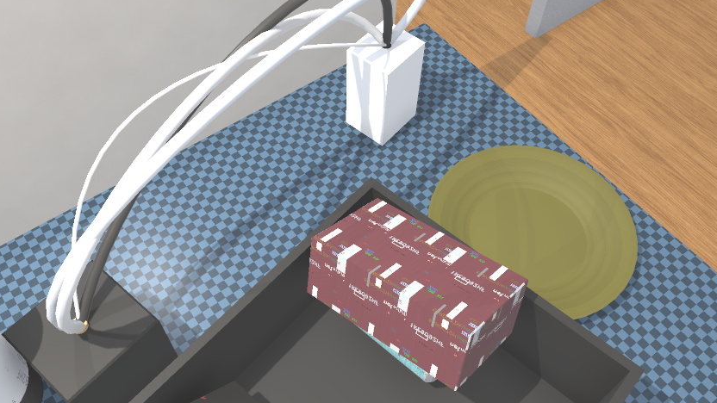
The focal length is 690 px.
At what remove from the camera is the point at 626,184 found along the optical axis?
1642 mm

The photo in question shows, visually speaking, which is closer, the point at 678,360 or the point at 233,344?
the point at 233,344

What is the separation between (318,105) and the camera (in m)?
0.90

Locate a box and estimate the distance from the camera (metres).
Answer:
[415, 289], 0.560 metres

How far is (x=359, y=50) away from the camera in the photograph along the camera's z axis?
77.4 cm

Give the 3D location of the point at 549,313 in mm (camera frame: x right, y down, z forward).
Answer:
(167, 98, 607)

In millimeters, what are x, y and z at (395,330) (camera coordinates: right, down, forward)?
(31, 108, 578)

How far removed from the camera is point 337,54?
3.417 feet

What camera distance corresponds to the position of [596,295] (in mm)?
731

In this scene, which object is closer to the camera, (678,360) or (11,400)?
(11,400)

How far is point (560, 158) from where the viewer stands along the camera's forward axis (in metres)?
0.83

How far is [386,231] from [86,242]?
10.08 inches

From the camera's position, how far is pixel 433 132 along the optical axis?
2.872 feet

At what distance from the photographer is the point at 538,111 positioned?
1765 mm

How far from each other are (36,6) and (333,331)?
444 millimetres

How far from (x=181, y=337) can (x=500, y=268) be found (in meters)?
0.34

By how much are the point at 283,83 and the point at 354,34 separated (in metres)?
0.13

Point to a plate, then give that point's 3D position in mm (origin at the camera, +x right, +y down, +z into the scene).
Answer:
[542, 223], at (212, 25, 797)
